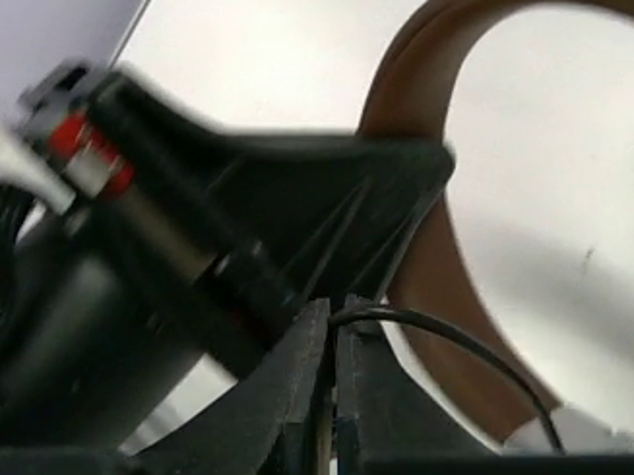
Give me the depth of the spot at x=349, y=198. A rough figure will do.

Roughly 22 cm from the viewpoint.

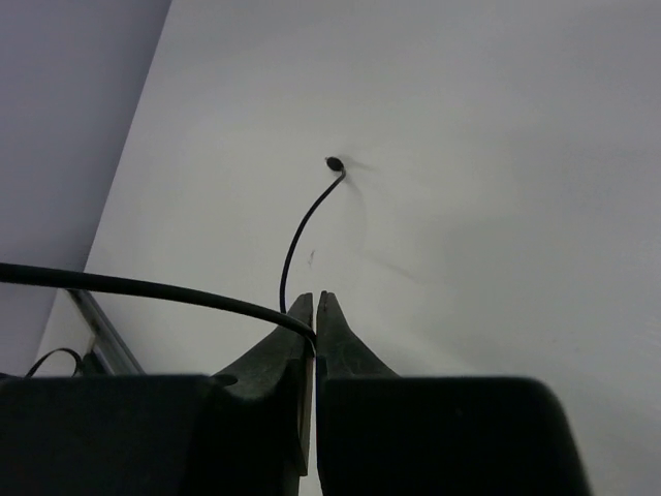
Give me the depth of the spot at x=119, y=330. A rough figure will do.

Roughly 47 cm from the viewpoint.

